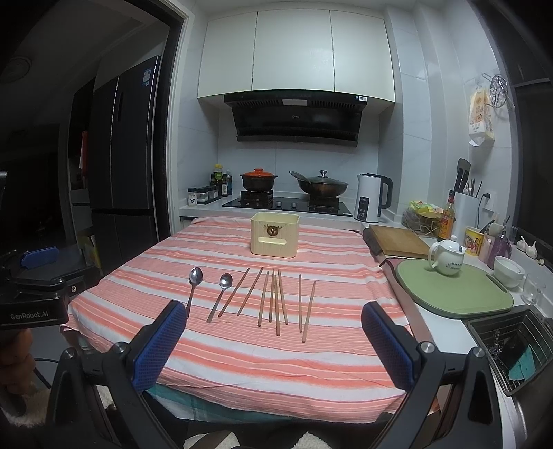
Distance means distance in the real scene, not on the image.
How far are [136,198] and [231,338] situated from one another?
4.006 feet

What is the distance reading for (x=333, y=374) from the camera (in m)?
0.288

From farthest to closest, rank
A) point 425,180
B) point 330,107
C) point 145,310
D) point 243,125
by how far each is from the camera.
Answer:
1. point 243,125
2. point 330,107
3. point 425,180
4. point 145,310

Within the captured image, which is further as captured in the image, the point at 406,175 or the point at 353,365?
the point at 406,175

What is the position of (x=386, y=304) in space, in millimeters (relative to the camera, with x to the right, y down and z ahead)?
(283, 164, 458)

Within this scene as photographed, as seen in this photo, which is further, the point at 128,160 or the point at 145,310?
the point at 128,160

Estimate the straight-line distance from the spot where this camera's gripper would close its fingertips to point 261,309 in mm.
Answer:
356

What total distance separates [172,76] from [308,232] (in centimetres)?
117.4

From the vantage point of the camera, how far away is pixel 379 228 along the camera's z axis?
2.744ft

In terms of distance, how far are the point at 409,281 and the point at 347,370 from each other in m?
0.278

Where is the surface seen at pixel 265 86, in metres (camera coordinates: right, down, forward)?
(-0.043, -0.921, 1.039)

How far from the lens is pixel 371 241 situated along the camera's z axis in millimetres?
764

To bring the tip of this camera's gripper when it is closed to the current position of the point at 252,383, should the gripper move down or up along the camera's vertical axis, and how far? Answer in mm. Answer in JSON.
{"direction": "down", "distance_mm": 185}

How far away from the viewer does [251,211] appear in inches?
44.32

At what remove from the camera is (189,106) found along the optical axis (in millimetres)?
1074

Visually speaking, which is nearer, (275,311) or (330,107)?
(275,311)

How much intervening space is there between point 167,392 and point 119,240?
1442 mm

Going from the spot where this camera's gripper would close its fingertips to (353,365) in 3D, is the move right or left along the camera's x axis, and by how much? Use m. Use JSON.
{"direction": "right", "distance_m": 0.139}

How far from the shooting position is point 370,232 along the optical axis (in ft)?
2.726

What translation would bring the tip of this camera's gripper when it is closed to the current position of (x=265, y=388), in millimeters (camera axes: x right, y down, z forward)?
(-12, 190, 134)

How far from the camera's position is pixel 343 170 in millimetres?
1476

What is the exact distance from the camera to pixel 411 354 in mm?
63

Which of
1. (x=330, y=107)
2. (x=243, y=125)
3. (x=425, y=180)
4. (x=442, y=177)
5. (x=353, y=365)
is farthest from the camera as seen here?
(x=243, y=125)

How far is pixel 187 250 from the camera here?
0.741 metres

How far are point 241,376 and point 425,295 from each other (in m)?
0.414

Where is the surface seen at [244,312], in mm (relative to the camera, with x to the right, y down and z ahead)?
(-64, 164, 453)

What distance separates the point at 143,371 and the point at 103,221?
1.811 metres
